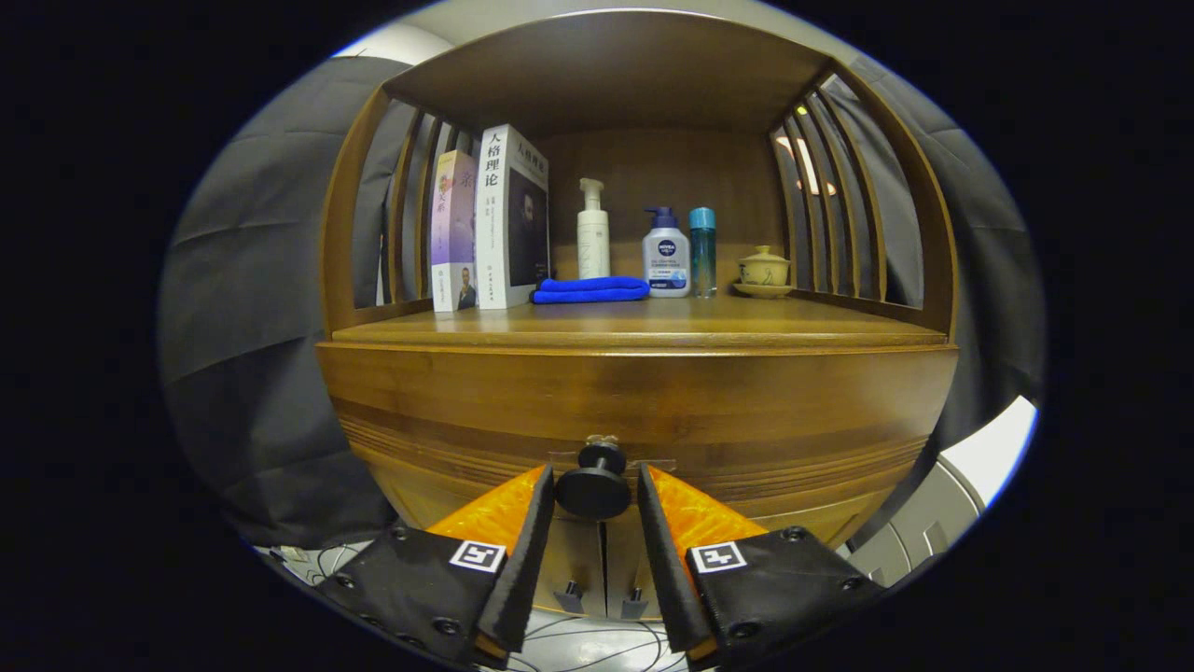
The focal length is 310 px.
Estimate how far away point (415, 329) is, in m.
0.191
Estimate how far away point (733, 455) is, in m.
0.153
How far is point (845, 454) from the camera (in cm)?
14.3
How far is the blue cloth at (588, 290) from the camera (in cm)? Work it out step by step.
True size ≈ 13.7 cm
Edges: (533, 292), (648, 288)
Size in pixels = sqrt((648 - 533)^2 + (292 - 288)^2) = 115 px
Depth = focal length * true size / size in pixels = 310 * 13.7 / 115 = 36.9 cm
